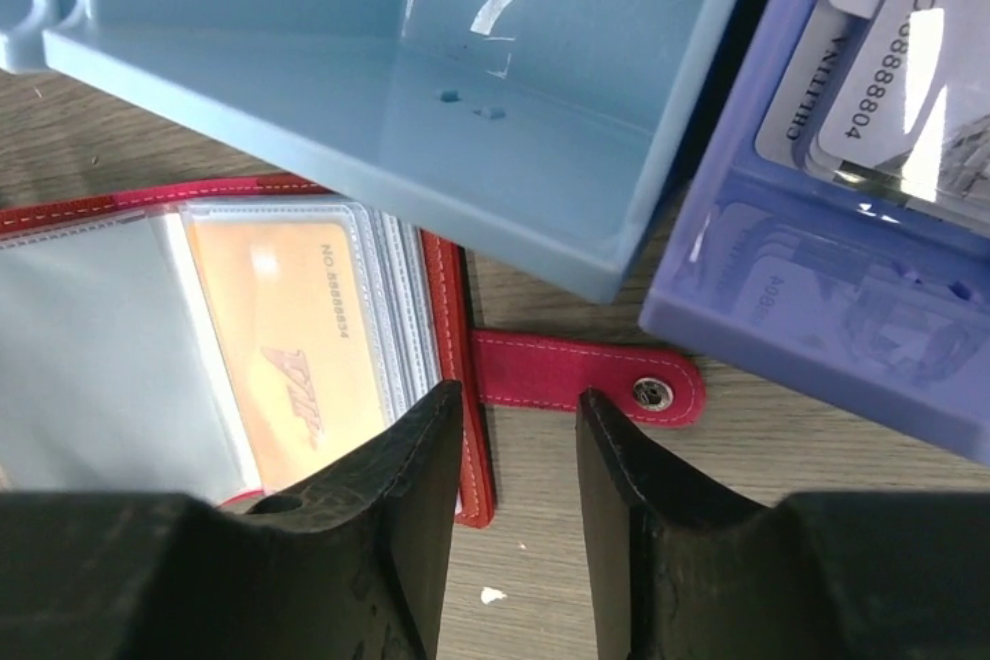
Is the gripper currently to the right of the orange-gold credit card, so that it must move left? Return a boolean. True
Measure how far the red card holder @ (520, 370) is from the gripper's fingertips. About 9 mm
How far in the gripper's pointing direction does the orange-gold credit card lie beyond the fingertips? About 27 mm
